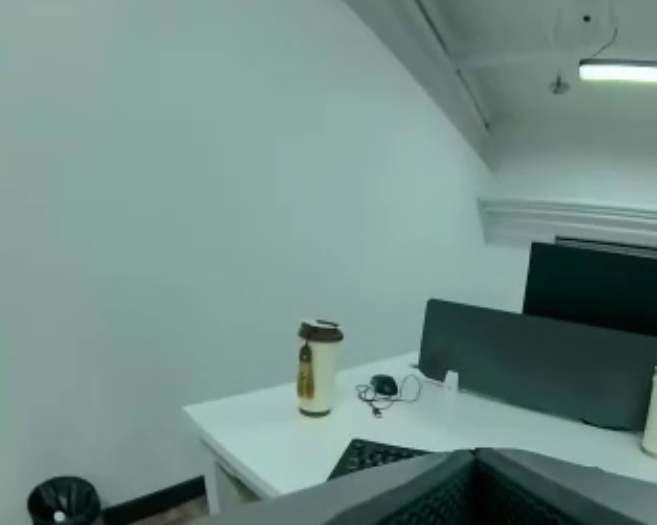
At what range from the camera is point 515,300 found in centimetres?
327.5

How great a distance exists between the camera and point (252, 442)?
20.29 inches

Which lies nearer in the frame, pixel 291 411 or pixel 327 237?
pixel 291 411

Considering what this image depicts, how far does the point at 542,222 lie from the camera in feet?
9.745

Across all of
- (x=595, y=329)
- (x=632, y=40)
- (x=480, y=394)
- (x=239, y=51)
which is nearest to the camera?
(x=595, y=329)

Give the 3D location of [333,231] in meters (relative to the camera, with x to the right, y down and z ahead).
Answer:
(0.025, -0.169, 1.776)

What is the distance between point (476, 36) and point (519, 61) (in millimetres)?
489

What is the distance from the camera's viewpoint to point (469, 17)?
234.5 centimetres

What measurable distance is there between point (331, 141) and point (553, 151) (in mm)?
2783

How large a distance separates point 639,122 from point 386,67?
288.8 cm

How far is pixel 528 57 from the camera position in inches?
89.80

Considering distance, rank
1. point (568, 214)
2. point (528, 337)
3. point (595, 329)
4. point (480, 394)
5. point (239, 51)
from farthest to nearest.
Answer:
point (568, 214) > point (239, 51) > point (480, 394) > point (528, 337) > point (595, 329)

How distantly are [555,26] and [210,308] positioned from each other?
3.239 m

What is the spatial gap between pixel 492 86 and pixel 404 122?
175.2 cm

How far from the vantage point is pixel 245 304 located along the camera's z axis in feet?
4.710

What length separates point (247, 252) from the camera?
1.437 metres

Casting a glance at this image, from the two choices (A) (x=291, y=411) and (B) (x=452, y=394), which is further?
(B) (x=452, y=394)

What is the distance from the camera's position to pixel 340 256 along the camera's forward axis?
1817mm

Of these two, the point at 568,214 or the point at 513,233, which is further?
the point at 513,233

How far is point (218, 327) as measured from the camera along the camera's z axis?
4.433ft

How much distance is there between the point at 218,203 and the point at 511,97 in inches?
132.94

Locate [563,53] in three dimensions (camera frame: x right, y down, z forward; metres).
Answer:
(1.859, -1.991, 2.052)

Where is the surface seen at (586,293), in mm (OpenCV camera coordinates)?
(683, 75, 658)
